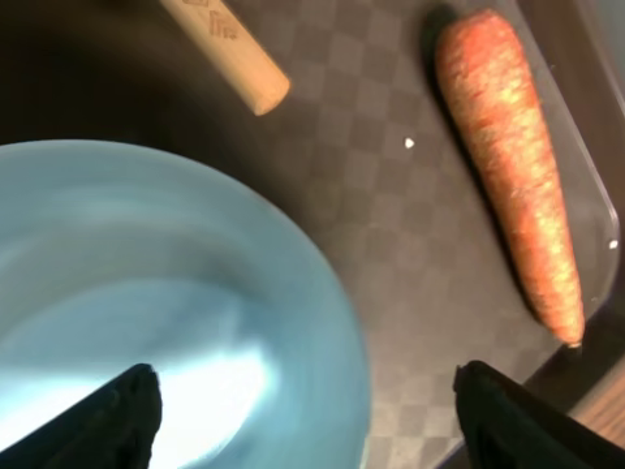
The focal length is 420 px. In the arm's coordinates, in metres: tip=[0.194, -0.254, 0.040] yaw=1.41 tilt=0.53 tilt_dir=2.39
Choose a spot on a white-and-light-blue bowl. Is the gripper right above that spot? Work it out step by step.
White-and-light-blue bowl: pixel (89, 259)
Going straight down, the gripper lands at: (267, 345)
Error right in the picture ≈ -0.049 m
Error up in the picture ≈ 0.027 m
Picture right, in the arm's axes = (cos(yaw), sin(yaw)) = (cos(1.41), sin(1.41)) = (0.160, 0.987)
Picture up, in the arm's axes = (-sin(yaw), cos(yaw)) = (-0.987, 0.160)
Move = error right × picture right + error up × picture up = -0.049 × (0.160, 0.987) + 0.027 × (-0.987, 0.160) = (-0.034, -0.044) m
New position = tip + move = (0.194, -0.254) + (-0.034, -0.044) = (0.160, -0.298) m
Distance to move = √((-0.034)² + (-0.044)²) = 0.056 m
Lined up (within 0.02 m)? 0.056 ≥ 0.02, so no
